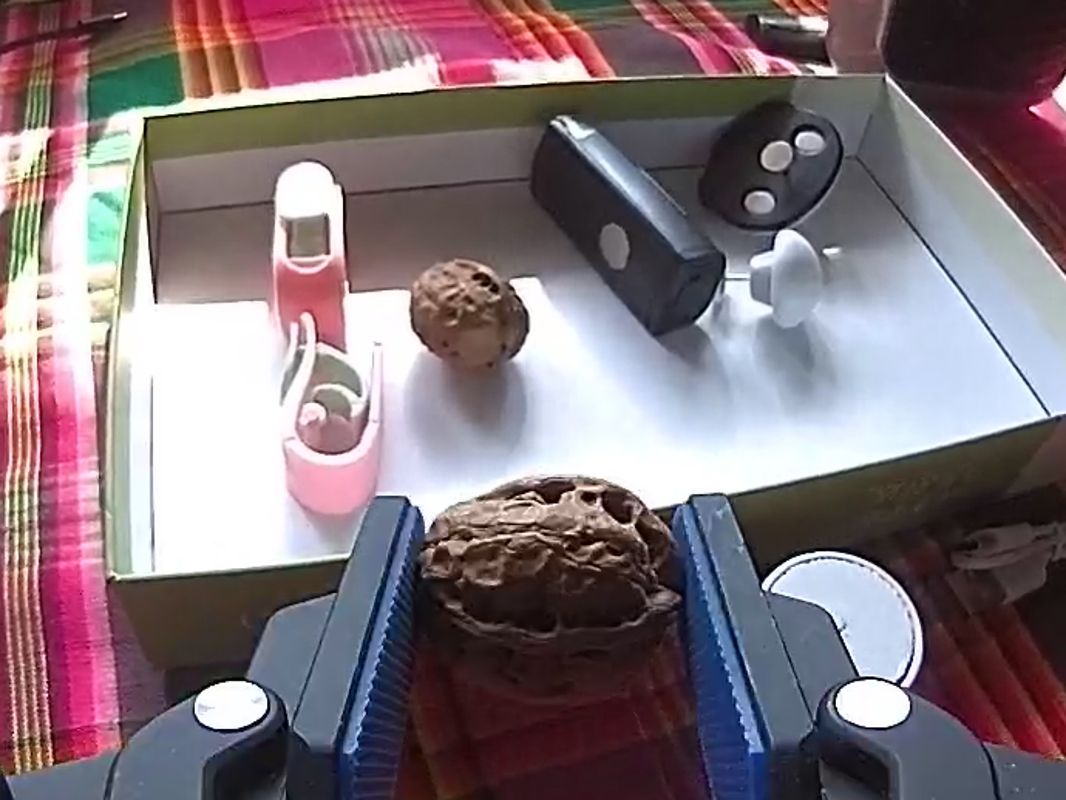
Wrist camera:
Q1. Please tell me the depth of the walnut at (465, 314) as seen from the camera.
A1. 22.0 centimeters

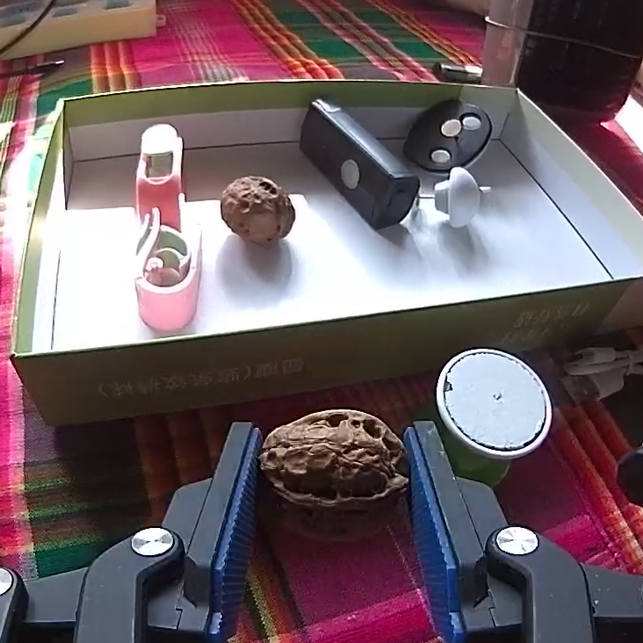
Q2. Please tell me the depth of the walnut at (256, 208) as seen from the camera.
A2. 19.4 centimeters

